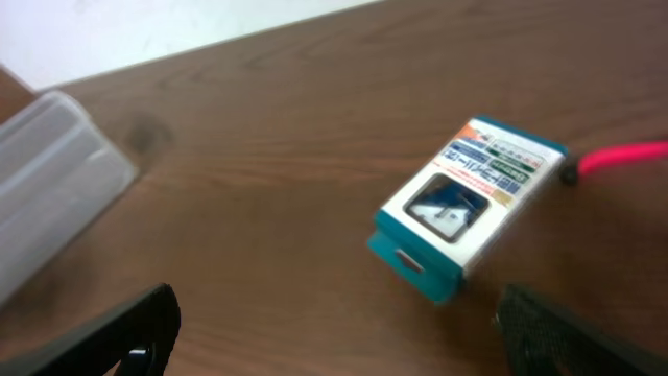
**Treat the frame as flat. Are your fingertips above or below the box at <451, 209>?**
below

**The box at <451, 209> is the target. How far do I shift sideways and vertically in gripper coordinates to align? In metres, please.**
0.088 metres to the right and 0.049 metres down

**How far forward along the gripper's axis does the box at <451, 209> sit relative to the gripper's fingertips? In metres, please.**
about 0.151 metres

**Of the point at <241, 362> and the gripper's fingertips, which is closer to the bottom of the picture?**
the point at <241, 362>

